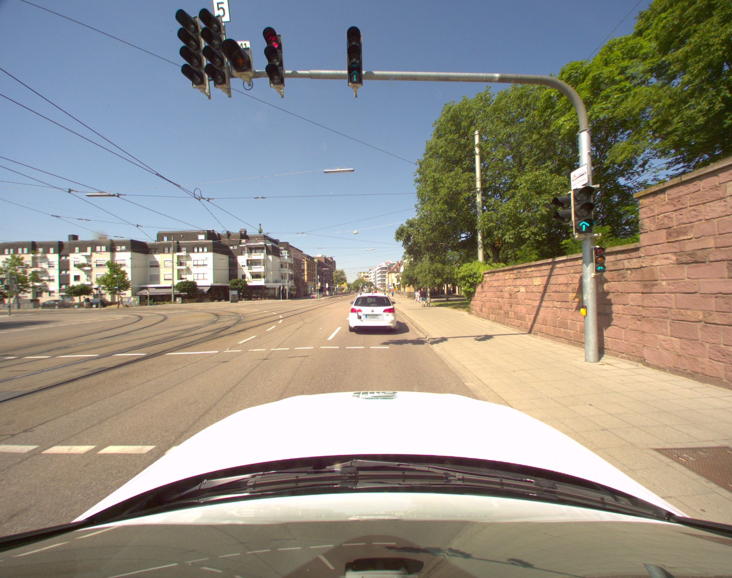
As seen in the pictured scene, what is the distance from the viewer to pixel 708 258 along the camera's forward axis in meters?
3.72

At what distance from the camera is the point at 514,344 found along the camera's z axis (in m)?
6.80

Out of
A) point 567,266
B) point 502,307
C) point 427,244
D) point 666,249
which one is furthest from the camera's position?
point 427,244

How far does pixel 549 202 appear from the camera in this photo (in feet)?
18.2

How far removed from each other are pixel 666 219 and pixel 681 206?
0.84 feet

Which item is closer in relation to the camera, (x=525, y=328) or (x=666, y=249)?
(x=666, y=249)

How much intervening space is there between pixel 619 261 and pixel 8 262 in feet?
246

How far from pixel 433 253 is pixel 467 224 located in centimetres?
283

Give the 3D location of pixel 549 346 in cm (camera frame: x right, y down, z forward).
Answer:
(419, 136, 643)

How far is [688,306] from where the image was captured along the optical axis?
3.99m

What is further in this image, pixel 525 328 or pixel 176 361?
pixel 525 328

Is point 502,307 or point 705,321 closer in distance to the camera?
point 705,321

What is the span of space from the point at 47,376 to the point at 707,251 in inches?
451

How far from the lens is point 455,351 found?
6.56 meters

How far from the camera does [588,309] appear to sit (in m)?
5.97

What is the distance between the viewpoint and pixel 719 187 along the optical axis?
356 cm

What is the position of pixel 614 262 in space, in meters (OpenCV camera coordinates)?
(4.67, -0.48, 5.25)

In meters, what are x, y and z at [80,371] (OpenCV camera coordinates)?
(-6.15, 1.76, 5.79)

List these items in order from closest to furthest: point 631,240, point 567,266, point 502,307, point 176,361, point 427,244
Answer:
point 631,240, point 567,266, point 176,361, point 502,307, point 427,244

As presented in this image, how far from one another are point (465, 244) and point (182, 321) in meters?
19.2

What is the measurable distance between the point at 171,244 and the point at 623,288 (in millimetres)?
60408

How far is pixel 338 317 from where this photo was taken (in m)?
15.9

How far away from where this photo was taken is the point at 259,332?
35.2 feet
